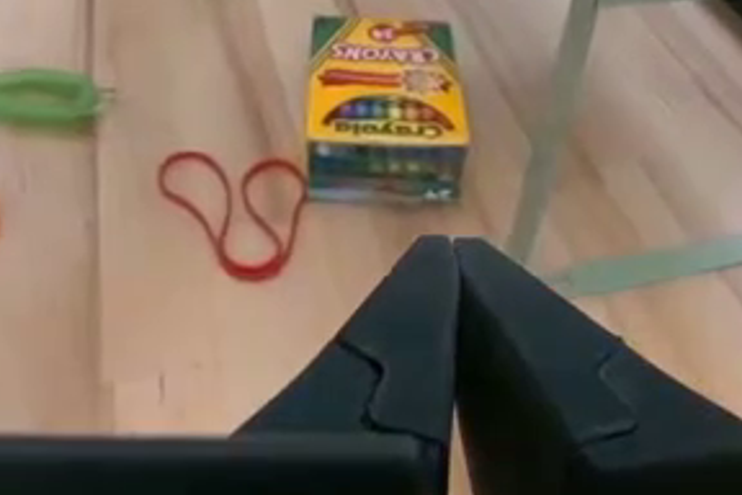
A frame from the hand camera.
Measured side to side, is the box near <387, 132> larger than 2 inches?
Yes.
How far from the camera would you say the box near <387, 132> is (inches)?
About 14.8 inches.
